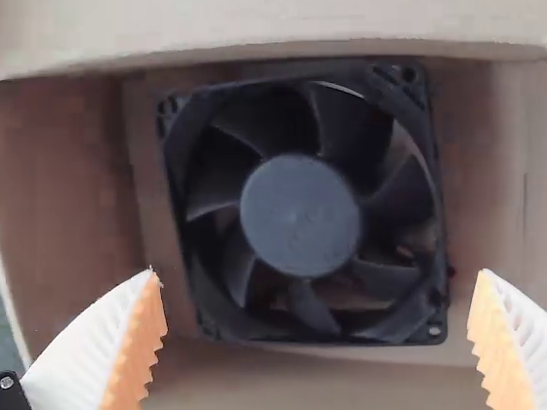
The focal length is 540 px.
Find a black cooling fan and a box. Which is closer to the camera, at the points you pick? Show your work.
Black cooling fan: at (304, 180), depth ≈ 18.0 cm
Box: at (100, 158), depth ≈ 20.2 cm
Depths: 18.0 < 20.2
Answer: black cooling fan
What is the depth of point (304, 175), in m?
0.18
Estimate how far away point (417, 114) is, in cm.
16.7
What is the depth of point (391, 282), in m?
0.19
